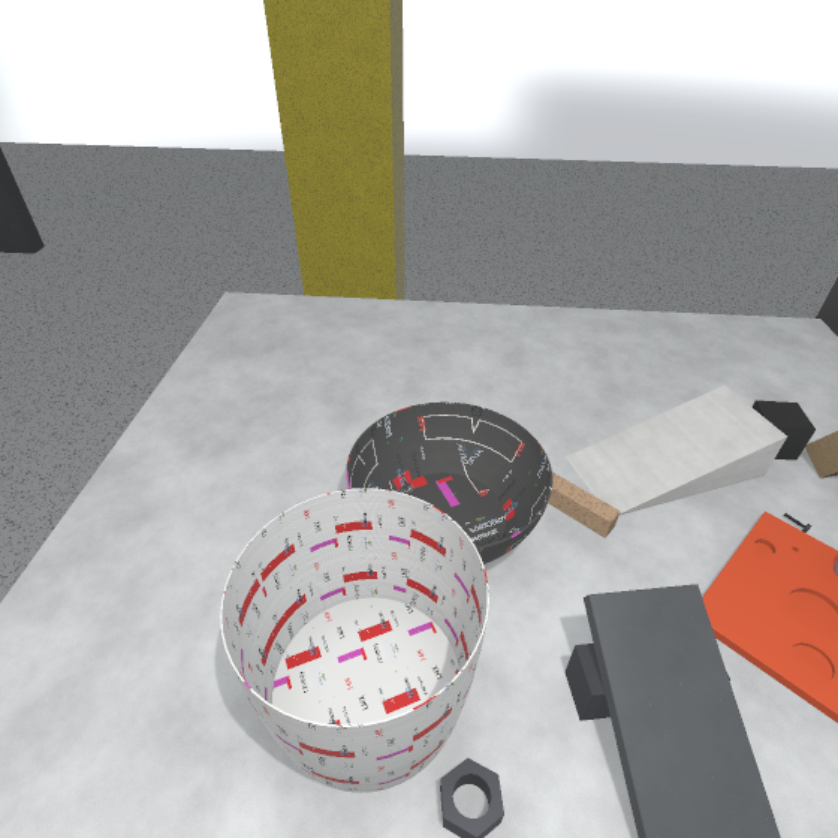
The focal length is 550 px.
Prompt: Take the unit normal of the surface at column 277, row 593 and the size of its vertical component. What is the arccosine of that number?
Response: 86°.

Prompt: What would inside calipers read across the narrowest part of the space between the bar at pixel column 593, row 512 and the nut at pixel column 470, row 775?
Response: 9.7 inches.

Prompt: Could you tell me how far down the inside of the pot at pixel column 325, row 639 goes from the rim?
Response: 5.1 inches.

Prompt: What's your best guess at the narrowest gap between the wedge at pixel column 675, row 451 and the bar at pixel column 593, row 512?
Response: 0.3 inches.

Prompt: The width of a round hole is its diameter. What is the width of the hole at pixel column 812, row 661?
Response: 1.2 inches.

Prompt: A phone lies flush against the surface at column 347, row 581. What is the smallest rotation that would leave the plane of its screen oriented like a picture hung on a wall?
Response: 6°.

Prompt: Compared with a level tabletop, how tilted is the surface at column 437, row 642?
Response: 1°.

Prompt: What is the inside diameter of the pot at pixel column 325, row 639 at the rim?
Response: 6.3 inches.

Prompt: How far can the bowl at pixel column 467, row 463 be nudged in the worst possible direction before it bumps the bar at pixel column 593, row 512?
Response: 0.8 inches.

